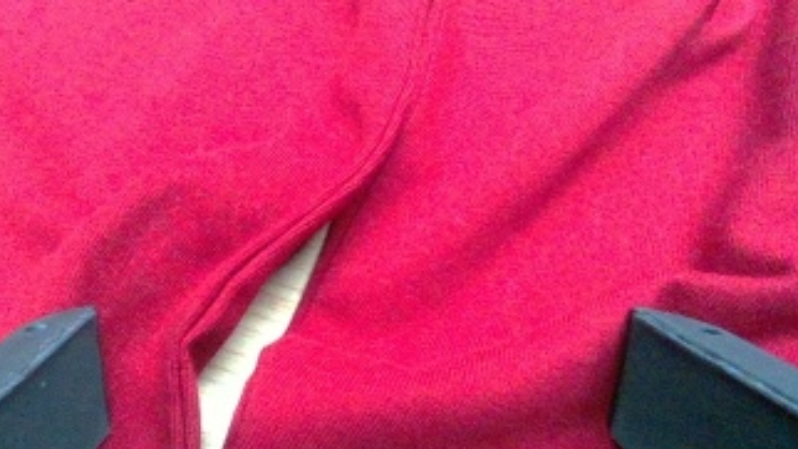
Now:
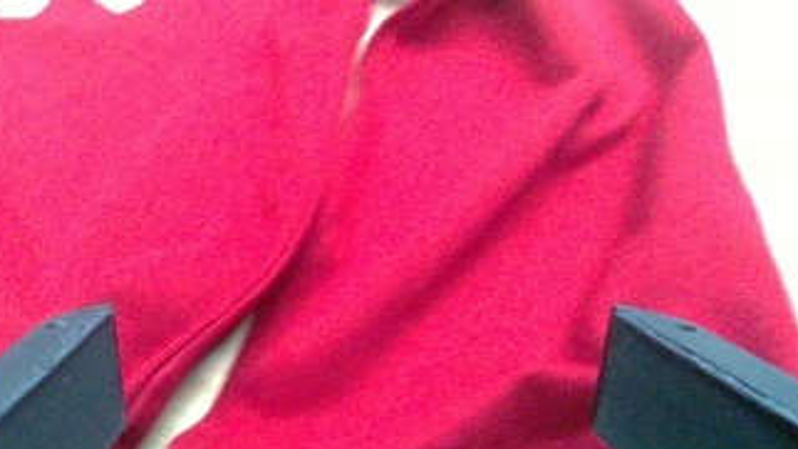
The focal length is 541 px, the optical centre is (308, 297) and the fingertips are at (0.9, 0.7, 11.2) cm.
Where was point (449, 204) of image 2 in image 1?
[550, 113]
